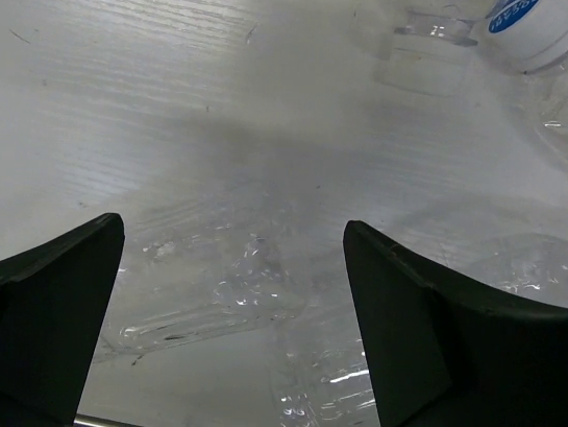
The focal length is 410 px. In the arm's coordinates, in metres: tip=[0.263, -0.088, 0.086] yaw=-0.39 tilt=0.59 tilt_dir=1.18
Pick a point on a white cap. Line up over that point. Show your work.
White cap: at (536, 29)
Spot straight below the gripper: (238, 171)
Offset right in the image ≈ 0.115 m
Offset up in the image ≈ 0.069 m
Image right, in the arm's axes = (cos(yaw), sin(yaw)) = (cos(-0.39), sin(-0.39)) = (0.925, -0.380)
Image up, in the arm's axes = (-sin(yaw), cos(yaw)) = (0.380, 0.925)
Move = offset right * image right + offset up * image up = 0.115 * (0.925, -0.380) + 0.069 * (0.380, 0.925) = (0.133, 0.020) m
Goal = tip + move = (0.263, -0.088) + (0.133, 0.020) = (0.396, -0.068) m
Distance to move = sqrt(0.133^2 + 0.020^2) = 0.134 m
Lined up already (within 0.02 m)? 0.134 >= 0.02, so no
